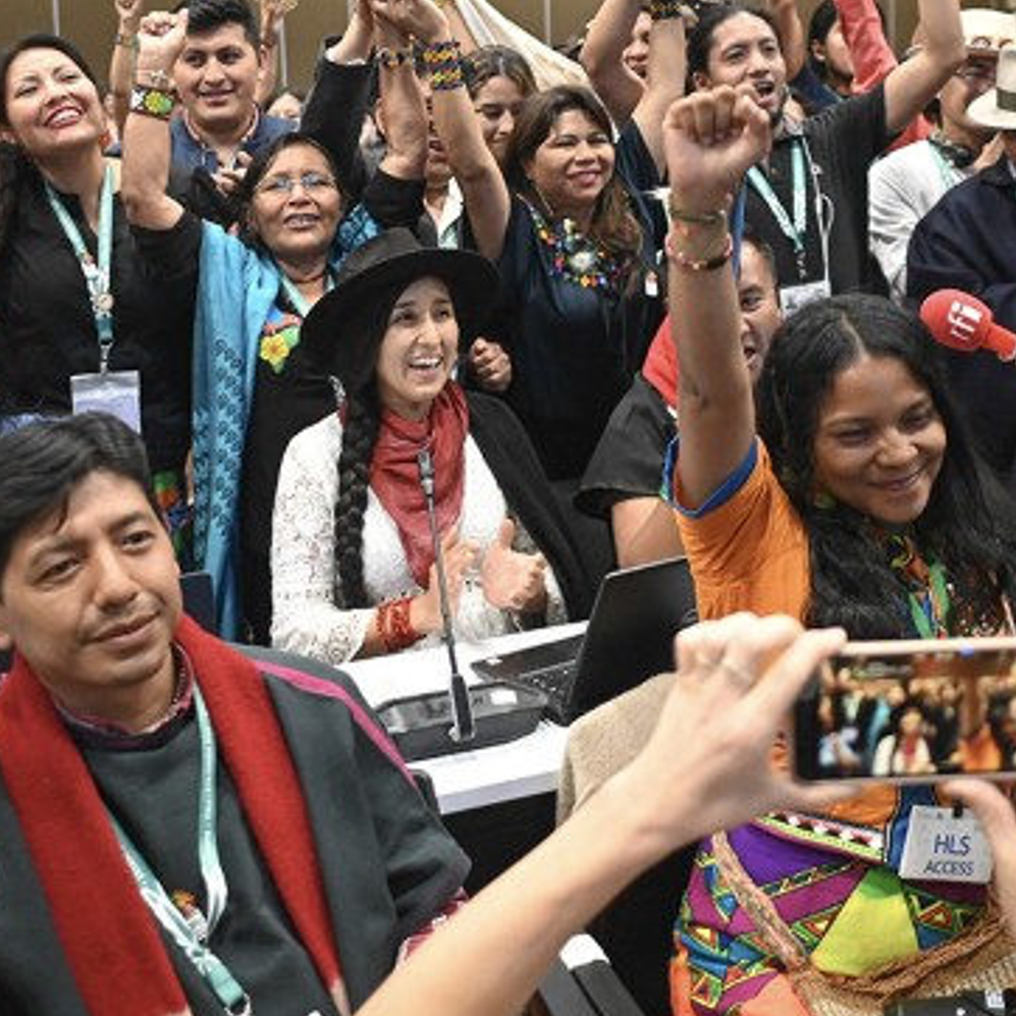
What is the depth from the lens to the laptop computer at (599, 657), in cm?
239.1
